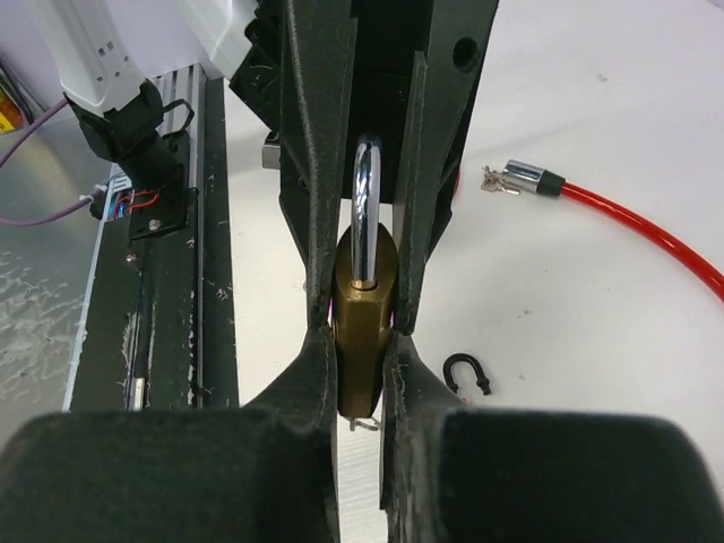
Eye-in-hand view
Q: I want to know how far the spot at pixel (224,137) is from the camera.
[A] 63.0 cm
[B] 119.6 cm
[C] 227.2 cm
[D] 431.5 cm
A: A
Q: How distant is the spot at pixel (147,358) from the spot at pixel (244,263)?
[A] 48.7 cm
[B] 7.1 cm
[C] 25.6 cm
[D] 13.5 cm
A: D
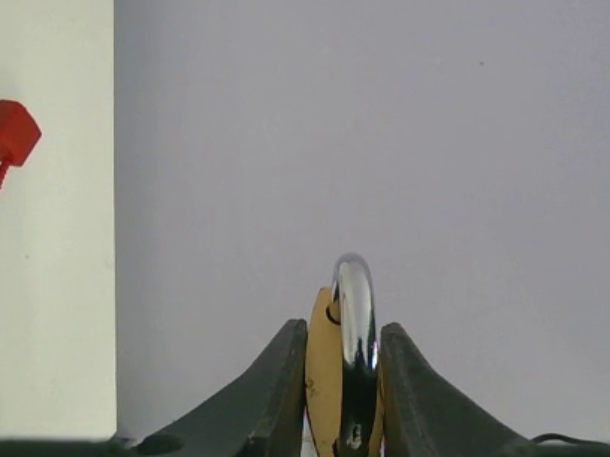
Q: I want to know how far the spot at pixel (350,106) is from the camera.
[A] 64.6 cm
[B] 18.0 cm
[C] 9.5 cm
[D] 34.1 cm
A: A
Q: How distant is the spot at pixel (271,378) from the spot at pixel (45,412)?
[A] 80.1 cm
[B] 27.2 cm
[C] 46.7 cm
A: C
